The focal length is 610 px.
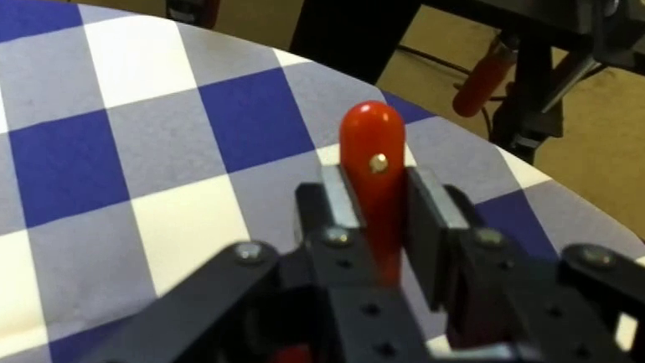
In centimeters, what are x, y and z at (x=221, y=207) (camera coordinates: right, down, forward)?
(-4.1, 1.0, 24.6)

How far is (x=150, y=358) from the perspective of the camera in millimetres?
91

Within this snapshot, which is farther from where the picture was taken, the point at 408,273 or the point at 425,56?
the point at 425,56

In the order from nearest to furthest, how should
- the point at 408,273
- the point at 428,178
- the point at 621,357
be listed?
the point at 621,357 → the point at 428,178 → the point at 408,273

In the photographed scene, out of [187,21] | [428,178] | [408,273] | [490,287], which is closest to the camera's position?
[490,287]

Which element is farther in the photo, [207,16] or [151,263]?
[207,16]

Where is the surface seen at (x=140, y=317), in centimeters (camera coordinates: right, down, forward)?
(-3.0, 2.2, 9.9)

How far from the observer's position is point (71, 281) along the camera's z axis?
0.221 m

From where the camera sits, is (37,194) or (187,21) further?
(187,21)

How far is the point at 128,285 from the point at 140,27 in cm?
12.0

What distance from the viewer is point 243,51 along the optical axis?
279 millimetres

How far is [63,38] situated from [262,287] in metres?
0.199

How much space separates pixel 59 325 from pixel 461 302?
0.484ft

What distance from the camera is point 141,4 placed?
1153 mm

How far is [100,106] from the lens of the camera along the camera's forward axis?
0.827 feet

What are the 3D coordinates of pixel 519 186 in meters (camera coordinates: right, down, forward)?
(0.086, 0.002, 0.281)

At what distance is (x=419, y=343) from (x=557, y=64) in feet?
0.949

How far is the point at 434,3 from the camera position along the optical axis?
323mm

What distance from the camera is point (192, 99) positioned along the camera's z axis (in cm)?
26.3

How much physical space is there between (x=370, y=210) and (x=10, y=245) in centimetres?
14.0

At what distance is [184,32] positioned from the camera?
27.6 cm

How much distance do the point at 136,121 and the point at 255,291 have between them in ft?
0.535

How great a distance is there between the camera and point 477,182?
0.910ft
